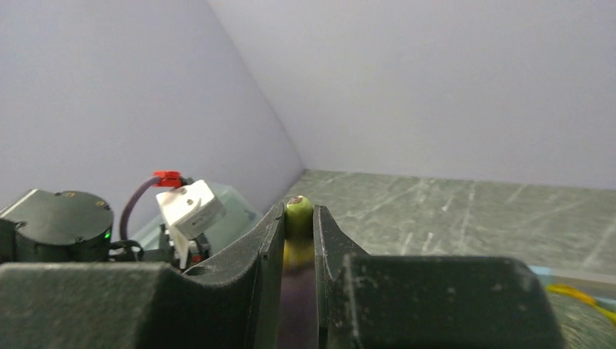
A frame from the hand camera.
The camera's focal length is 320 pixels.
1. In three-dimensional space, how far apart are the point at 402,27 and the point at 531,40 (millimeters)? Roughly is fine.
200 millimeters
2. For this image, determine the depth of the point at 75,147. In millimeters, please. Roughly is fine.
651 millimeters
3. Going by depth from the camera, is the point at 311,161 the nearer one relative to the point at 402,27? Yes or no?
no
4. The point at 489,111 is how far from the camera (millimeters)? Roughly is fine.
560 millimeters
5. How far away from the viewer does the point at 531,40 sit (millimeters)? Roughly is fine.
453 millimeters
6. Estimate depth: the point at 434,243. In millimeters, please. Roughly is fine.
590 millimeters
7. Need depth of the point at 35,30 from the camera. In millimeters, please. Roughly is fine.
598 millimeters
8. dist the point at 311,161 to the point at 489,111 (millimeters)? Roughly is fine.
576 millimeters
